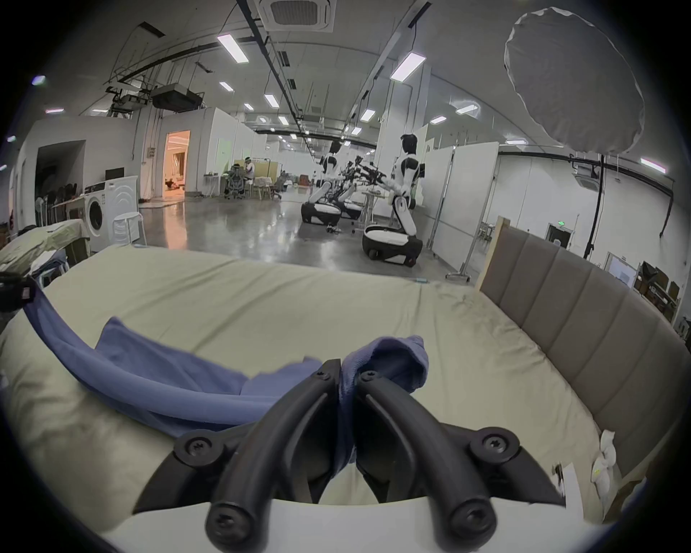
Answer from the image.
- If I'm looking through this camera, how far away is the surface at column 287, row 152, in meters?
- about 6.585 meters
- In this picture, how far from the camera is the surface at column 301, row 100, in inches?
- about 237.8 inches
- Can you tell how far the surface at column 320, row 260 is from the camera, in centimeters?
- about 226.7 centimeters
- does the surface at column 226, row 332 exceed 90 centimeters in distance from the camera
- nope
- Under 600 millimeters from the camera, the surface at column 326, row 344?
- yep
